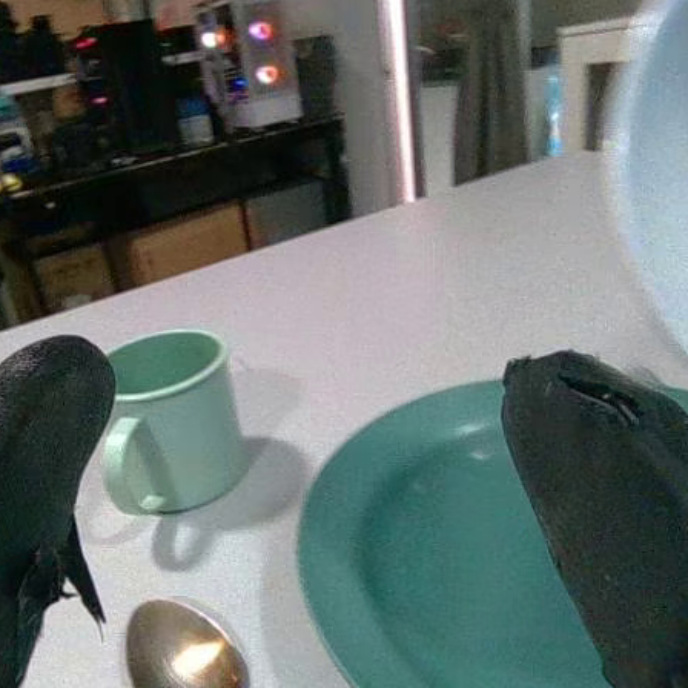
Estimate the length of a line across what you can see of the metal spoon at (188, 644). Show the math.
True size ≈ 4.1 cm
Opposite edges: (126, 644), (232, 644)
Size in the image = 232 − 126 = 106 px
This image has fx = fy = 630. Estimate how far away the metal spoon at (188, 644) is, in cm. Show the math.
Depth = focal length × true size ÷ size in the image = 630 × 4.1 ÷ 106 = 24.4 cm
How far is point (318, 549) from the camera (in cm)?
25.5
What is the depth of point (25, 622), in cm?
6.9
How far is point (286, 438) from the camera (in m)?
0.382
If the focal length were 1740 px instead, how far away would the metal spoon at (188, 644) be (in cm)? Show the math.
Depth = focal length × true size ÷ size in the image = 1740 × 4.1 ÷ 106 = 67.3 cm
